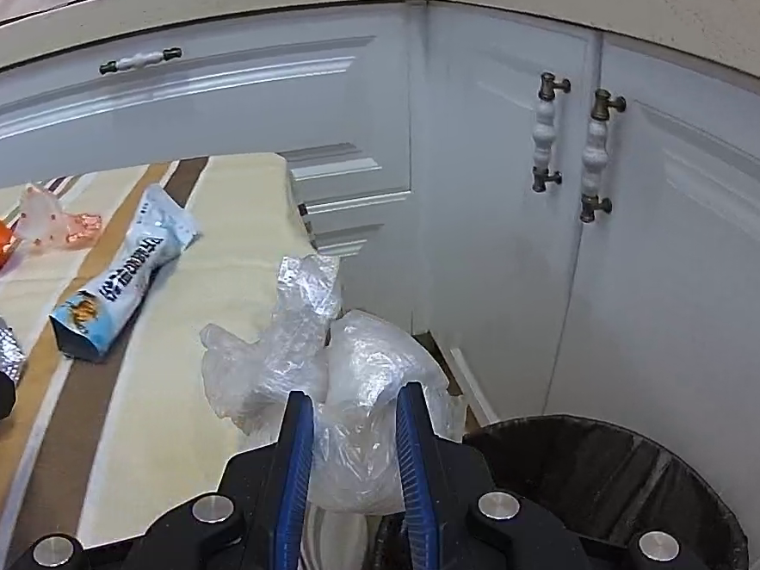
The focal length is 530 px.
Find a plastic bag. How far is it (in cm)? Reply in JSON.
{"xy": [372, 356], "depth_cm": 13.4}
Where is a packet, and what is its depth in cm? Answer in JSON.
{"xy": [89, 321], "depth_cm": 22.9}
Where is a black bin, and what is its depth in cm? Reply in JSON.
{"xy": [602, 477], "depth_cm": 38.6}
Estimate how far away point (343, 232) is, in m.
0.881
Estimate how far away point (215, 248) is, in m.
0.323
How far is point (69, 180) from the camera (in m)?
0.469
